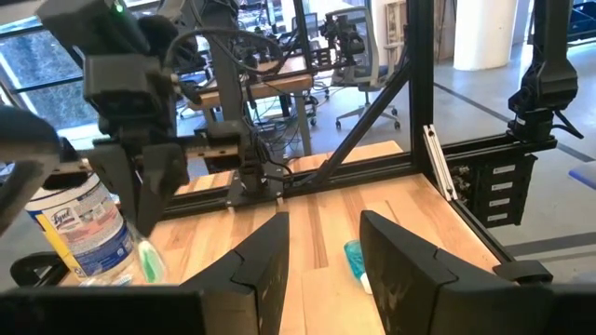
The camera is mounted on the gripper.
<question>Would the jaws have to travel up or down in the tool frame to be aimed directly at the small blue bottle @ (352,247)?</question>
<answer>Move down.</answer>
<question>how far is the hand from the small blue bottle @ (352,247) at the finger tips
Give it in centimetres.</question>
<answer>My estimate: 36.9cm.</answer>
